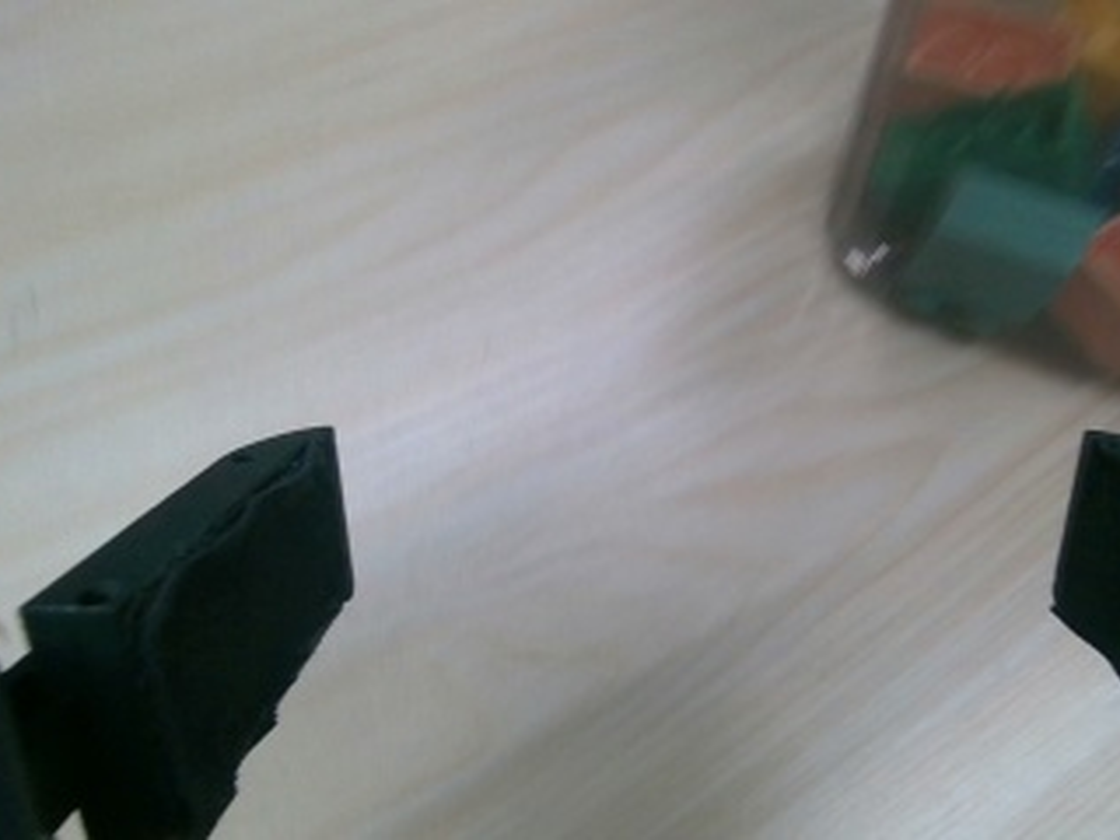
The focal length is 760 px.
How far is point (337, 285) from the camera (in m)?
0.20
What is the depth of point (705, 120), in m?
0.24
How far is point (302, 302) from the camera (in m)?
0.20
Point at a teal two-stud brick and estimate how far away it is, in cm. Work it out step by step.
Pixel: (995, 257)
Edges: (954, 327), (1038, 186)
Apparent size = sqrt((1038 - 954)**2 + (327 - 186)**2) = 164 px
Actual size ~ 4.0 cm
Distance from the camera = focal length * actual size / apparent size = 760 * 4.0 / 164 = 18.5 cm
